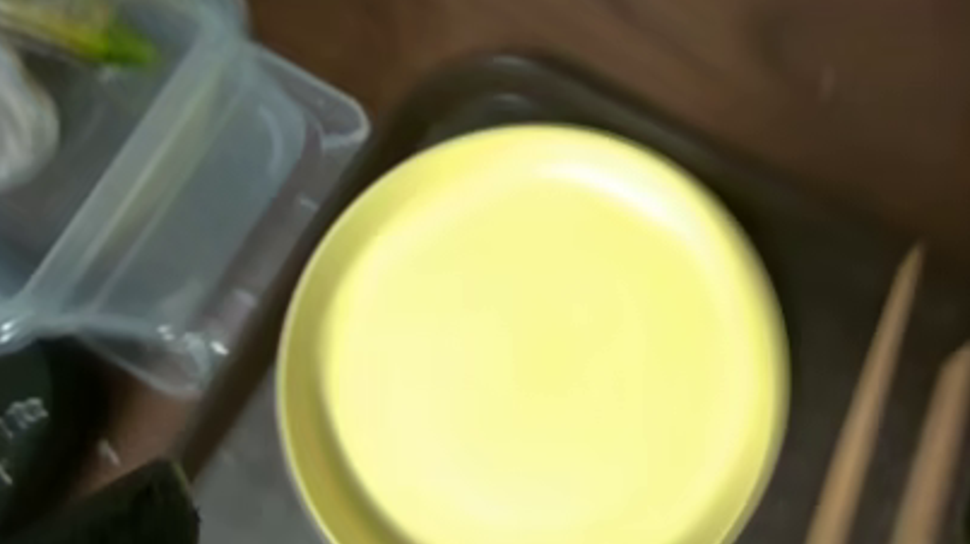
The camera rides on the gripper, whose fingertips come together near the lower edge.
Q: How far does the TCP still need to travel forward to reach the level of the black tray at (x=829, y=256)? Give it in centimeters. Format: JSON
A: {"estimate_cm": 20.6}
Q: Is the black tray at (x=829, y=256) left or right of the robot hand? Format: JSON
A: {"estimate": "right"}
